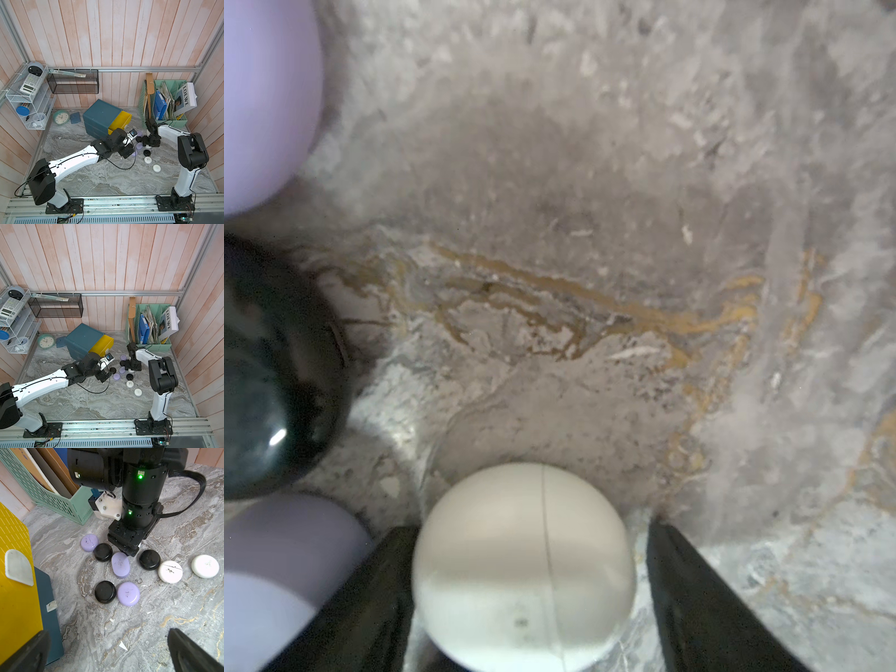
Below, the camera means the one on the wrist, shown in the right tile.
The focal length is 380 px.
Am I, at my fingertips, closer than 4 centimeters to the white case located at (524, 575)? yes
